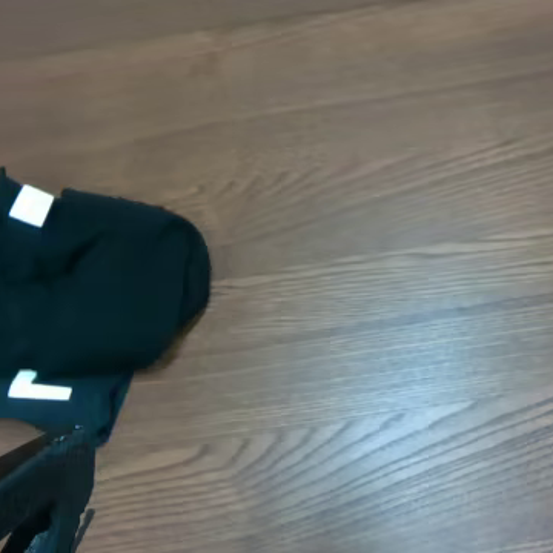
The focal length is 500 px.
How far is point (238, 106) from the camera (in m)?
0.61
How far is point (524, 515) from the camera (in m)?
0.42
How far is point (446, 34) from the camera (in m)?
0.65
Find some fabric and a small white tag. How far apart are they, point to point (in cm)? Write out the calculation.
Fabric: at (65, 298), depth ~ 44.2 cm
Small white tag: at (31, 206), depth ~ 43.5 cm
Difference in the image plane ~ 8.5 cm
Depth difference = 44.2 - 43.5 = 0.7 cm
Total distance = sqrt(difference in the image plane**2 + depth difference**2) = sqrt(8.5**2 + 0.7**2) = 8.5 cm
